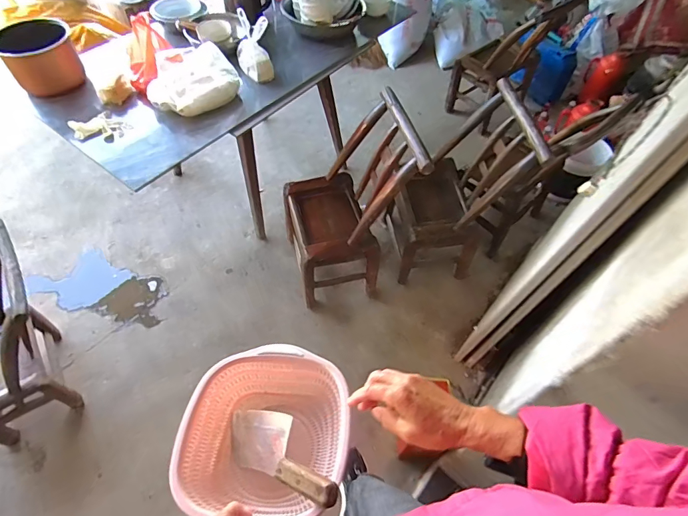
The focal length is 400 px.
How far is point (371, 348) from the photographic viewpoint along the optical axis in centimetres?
163.4

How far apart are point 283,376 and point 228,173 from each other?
181.0 centimetres

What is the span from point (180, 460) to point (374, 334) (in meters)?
1.18

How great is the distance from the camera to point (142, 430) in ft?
4.84

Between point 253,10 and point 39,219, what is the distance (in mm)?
1479

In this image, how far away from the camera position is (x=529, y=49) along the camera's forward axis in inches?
93.93

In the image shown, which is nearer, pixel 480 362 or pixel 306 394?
pixel 306 394

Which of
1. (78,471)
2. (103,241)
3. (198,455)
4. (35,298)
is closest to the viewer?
(198,455)

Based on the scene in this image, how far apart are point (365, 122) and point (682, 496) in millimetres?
1460

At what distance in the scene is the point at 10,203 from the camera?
82.97 inches

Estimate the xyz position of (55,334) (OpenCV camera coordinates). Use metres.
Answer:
(-1.150, 0.306, 1.613)

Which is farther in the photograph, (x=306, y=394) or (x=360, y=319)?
(x=360, y=319)

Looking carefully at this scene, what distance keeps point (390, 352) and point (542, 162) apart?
89.6 cm

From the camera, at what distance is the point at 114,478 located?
1374mm

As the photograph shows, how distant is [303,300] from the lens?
1.78 m

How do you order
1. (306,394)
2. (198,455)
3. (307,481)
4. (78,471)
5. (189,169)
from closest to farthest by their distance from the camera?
1. (307,481)
2. (198,455)
3. (306,394)
4. (78,471)
5. (189,169)

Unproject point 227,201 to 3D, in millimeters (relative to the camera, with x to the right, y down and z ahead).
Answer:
(-619, -298, 2144)

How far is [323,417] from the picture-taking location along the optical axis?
25.23 inches

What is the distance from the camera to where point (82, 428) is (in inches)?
56.74

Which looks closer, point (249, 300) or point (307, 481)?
point (307, 481)

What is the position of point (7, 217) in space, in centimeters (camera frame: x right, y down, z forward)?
(-170.3, -20.4, 204.8)

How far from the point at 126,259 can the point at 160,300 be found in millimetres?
302

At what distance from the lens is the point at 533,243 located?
2.13 meters
